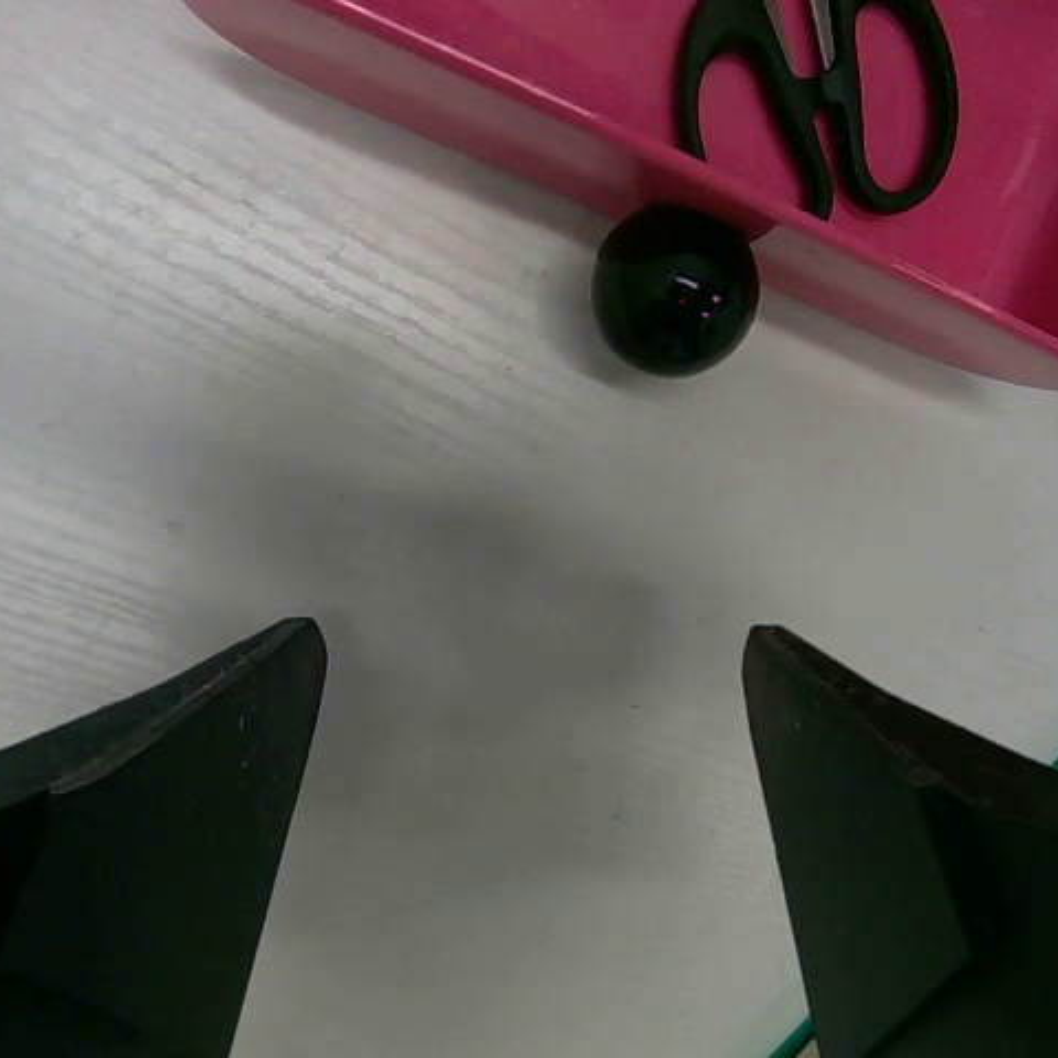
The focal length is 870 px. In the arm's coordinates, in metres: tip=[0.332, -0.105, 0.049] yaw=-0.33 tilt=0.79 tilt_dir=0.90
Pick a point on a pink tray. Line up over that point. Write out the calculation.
Pink tray: at (1006, 276)
Going straight down, the gripper lands at: (489, 601)
Error right in the picture ≈ 0.115 m
Error up in the picture ≈ 0.070 m
Picture right, in the arm's axes = (cos(yaw), sin(yaw)) = (cos(-0.33), sin(-0.33)) = (0.946, -0.324)
Picture up, in the arm's axes = (-sin(yaw), cos(yaw)) = (0.324, 0.946)
Move = error right × picture right + error up × picture up = 0.115 × (0.946, -0.324) + 0.070 × (0.324, 0.946) = (0.131, 0.029) m
Target = tip + move = (0.332, -0.105) + (0.131, 0.029) = (0.463, -0.076) m
Distance to move = √(0.131² + 0.029²) = 0.134 m
Lined up before the move (within 0.02 m)? 0.134 ≥ 0.02, so no
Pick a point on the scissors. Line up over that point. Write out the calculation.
Scissors: at (757, 34)
Going straight down, the gripper lands at: (489, 601)
Error right in the picture ≈ 0.050 m
Error up in the picture ≈ 0.111 m
Picture right, in the arm's axes = (cos(yaw), sin(yaw)) = (cos(-0.33), sin(-0.33)) = (0.946, -0.324)
Picture up, in the arm's axes = (-sin(yaw), cos(yaw)) = (0.324, 0.946)
Move = error right × picture right + error up × picture up = 0.050 × (0.946, -0.324) + 0.111 × (0.324, 0.946) = (0.083, 0.089) m
Target = tip + move = (0.332, -0.105) + (0.083, 0.089) = (0.415, -0.016) m
Distance to move = √(0.083² + 0.089²) = 0.122 m
Lined up before the move (within 0.02 m)? 0.122 ≥ 0.02, so no
